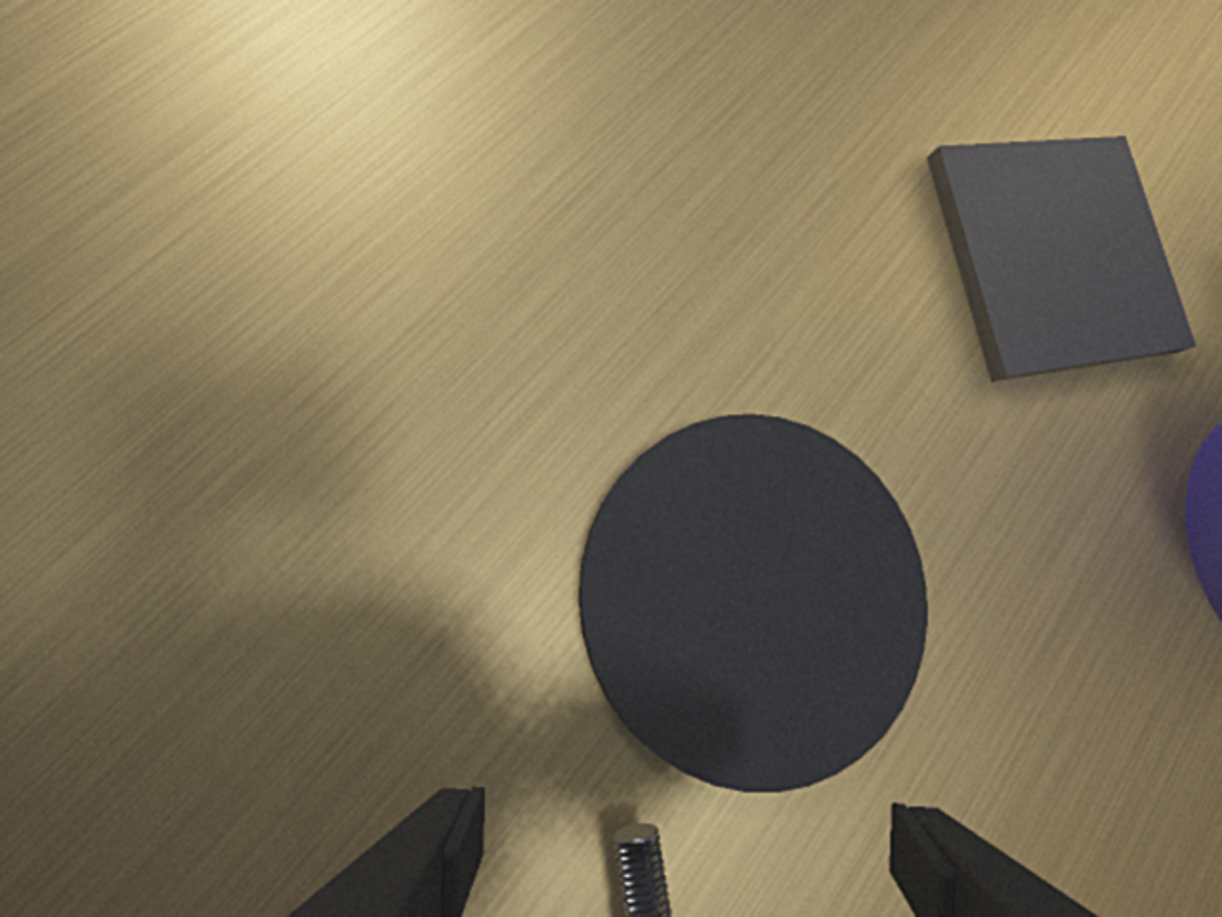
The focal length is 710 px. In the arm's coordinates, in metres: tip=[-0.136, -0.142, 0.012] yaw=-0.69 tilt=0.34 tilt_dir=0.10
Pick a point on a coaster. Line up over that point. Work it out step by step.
Coaster: at (753, 602)
Where the gripper would land: (617, 764)
Offset right in the image: about 0.031 m
Offset up in the image: about 0.037 m
Image right, in the arm's axes = (cos(yaw), sin(yaw)) = (cos(-0.69), sin(-0.69)) = (0.771, -0.637)
Image up, in the arm's axes = (-sin(yaw), cos(yaw)) = (0.637, 0.771)
Move = offset right * image right + offset up * image up = 0.031 * (0.771, -0.637) + 0.037 * (0.637, 0.771) = (0.047, 0.009) m
New position = tip + move = (-0.136, -0.142) + (0.047, 0.009) = (-0.089, -0.133) m
Length of the move = sqrt(0.047^2 + 0.009^2) = 0.048 m
Already lined up (within 0.02 m)? 0.048 >= 0.02, so no
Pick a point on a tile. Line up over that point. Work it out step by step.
Tile: at (1058, 255)
Where the gripper would land: (617, 764)
Offset right in the image: about 0.129 m
Offset up in the image: about 0.141 m
Image right, in the arm's axes = (cos(yaw), sin(yaw)) = (cos(-0.69), sin(-0.69)) = (0.771, -0.637)
Image up, in the arm's axes = (-sin(yaw), cos(yaw)) = (0.637, 0.771)
Move = offset right * image right + offset up * image up = 0.129 * (0.771, -0.637) + 0.141 * (0.637, 0.771) = (0.189, 0.027) m
New position = tip + move = (-0.136, -0.142) + (0.189, 0.027) = (0.053, -0.115) m
Length of the move = sqrt(0.189^2 + 0.027^2) = 0.191 m
Already lined up (within 0.02 m)? 0.191 >= 0.02, so no
